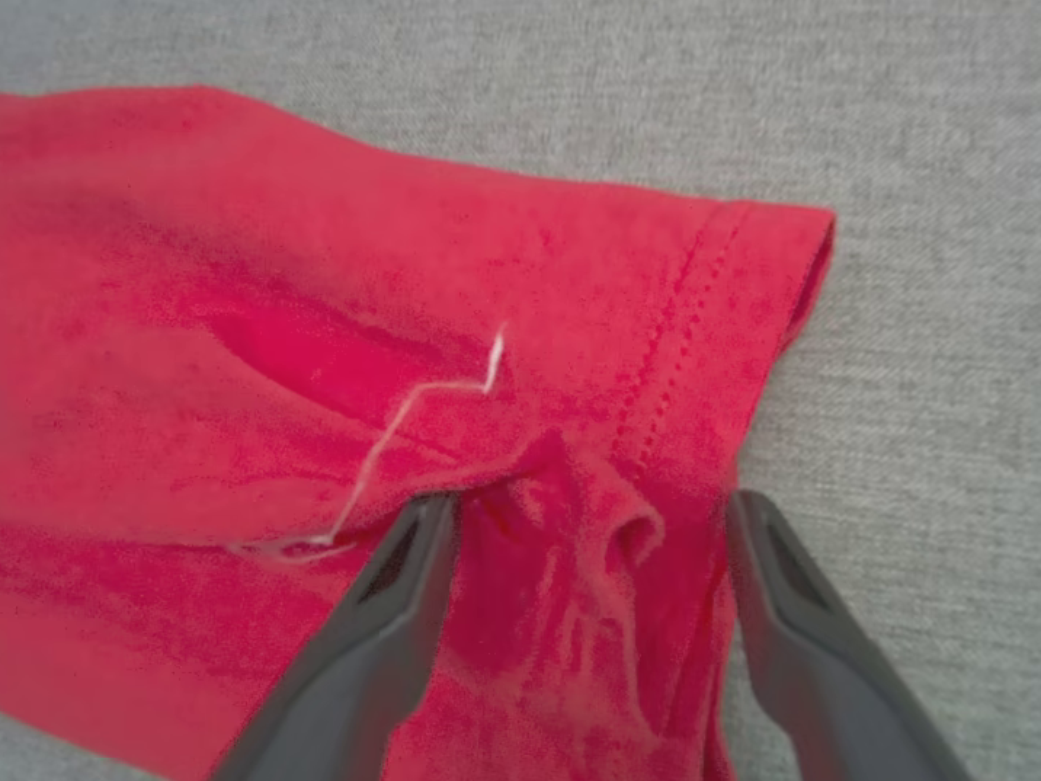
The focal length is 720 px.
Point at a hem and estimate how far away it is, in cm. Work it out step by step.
Position in the image: (717, 298)
Edge pixels: (658, 479), (786, 205)
Span in pixels = √((786 - 658)² + (479 - 205)²) = 302 px
Actual span ≈ 4.5 cm
Distance from the camera = focal length · actual span / span in pixels = 720 · 4.5 / 302 = 10.7 cm
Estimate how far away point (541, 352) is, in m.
0.11
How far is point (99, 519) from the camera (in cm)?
13.6
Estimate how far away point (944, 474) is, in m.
0.11
